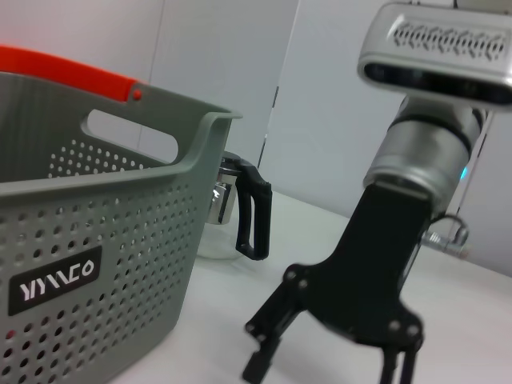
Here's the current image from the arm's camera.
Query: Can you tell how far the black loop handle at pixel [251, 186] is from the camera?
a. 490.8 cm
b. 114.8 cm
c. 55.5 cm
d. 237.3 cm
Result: c
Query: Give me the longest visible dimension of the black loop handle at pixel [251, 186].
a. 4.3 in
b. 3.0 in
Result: a
